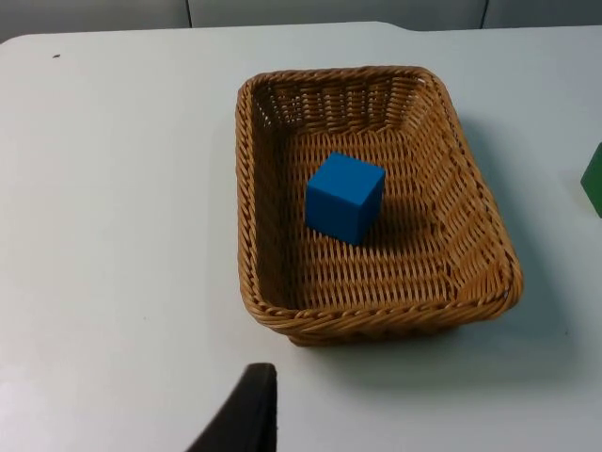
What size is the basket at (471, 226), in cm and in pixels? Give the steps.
Physical size ≈ 20.0 cm
Edge pixels: (238, 215), (487, 188)
Size in pixels = √((487 - 238)² + (215 - 188)²) = 250 px
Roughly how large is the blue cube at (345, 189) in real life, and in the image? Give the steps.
Physical size ≈ 7.0 cm
Edge pixels: (330, 235), (356, 159)
Size in pixels = √((356 - 330)² + (235 - 159)²) = 80 px
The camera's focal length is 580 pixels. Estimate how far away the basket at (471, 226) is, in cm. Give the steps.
Depth = focal length · physical size / size in pixels = 580 · 20.0 / 250 = 46.4 cm
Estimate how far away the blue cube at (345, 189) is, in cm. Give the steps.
Depth = focal length · physical size / size in pixels = 580 · 7.0 / 80 = 50.8 cm
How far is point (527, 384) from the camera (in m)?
0.43
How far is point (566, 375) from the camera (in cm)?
43.4
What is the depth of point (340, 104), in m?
0.59
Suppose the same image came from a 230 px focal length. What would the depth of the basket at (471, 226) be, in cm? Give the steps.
Depth = focal length · physical size / size in pixels = 230 · 20.0 / 250 = 18.4 cm
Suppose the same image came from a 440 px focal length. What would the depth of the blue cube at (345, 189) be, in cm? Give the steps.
Depth = focal length · physical size / size in pixels = 440 · 7.0 / 80 = 38.5 cm
